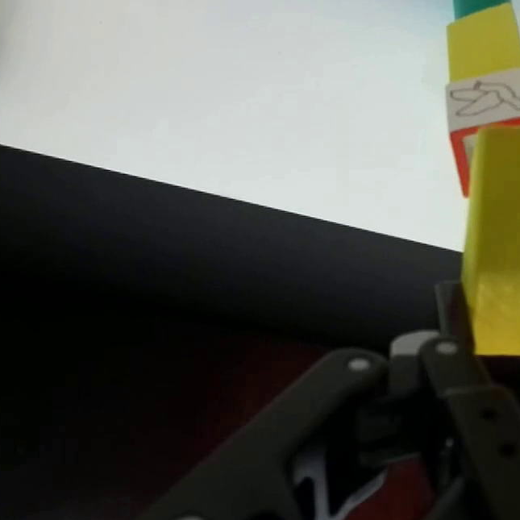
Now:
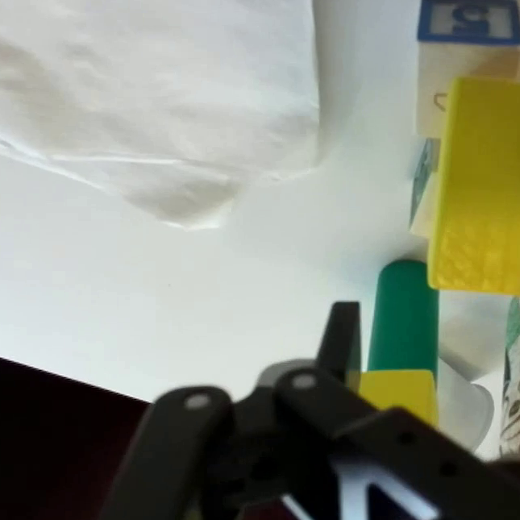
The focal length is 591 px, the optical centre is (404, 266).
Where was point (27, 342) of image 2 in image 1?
[181, 157]
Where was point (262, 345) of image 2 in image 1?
[369, 110]
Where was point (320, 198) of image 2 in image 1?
out of view
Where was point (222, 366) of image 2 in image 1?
[339, 146]
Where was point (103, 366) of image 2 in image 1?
[243, 172]
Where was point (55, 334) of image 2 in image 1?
[201, 142]
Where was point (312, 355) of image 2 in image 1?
[413, 110]
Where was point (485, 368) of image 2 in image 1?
out of view
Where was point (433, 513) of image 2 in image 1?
on the gripper
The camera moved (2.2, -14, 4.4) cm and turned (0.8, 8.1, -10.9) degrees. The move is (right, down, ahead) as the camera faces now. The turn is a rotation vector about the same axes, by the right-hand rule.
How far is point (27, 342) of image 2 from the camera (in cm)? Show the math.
Match in image 1: (181, 157)
Lens distortion: small
With the camera's turn undone = (181, 157) rotated by (-0.8, -8.1, 10.9) degrees = (107, 108)
Shift in y = 108 − 342 = -234 px
Pixels from centre = 108 − 266 = -158 px
Depth = (focal length × move down − pixels from centre × move ahead) ÷ shift = (591 × (-14) − (-158) × 4.4) ÷ (-234) = (-8274 − (-695.2)) ÷ (-234) = -7578.8 ÷ (-234) = 32.4 cm
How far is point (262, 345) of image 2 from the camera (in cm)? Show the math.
Match in image 1: (369, 110)
Lens distortion: small
With the camera's turn undone = (369, 110) rotated by (-0.8, -8.1, 10.9) degrees = (315, 105)
Shift in y = 105 − 345 = -240 px
Pixels from centre = 105 − 266 = -161 px
Depth = (focal length × move down − pixels from centre × move ahead) ÷ shift = (591 × (-14) − (-161) × 4.4) ÷ (-240) = (-8274 − (-708.4)) ÷ (-240) = -7565.6 ÷ (-240) = 31.5 cm
